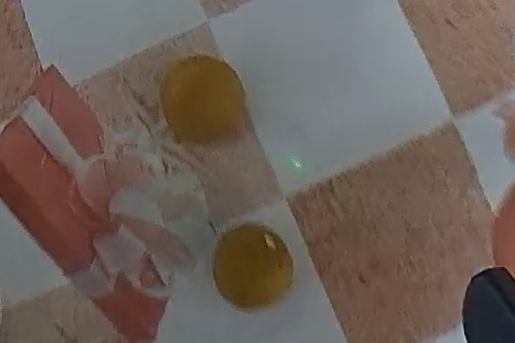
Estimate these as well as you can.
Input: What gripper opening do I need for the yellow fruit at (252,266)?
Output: 2.5 cm.
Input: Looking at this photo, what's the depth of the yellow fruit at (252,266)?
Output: 16.2 cm.
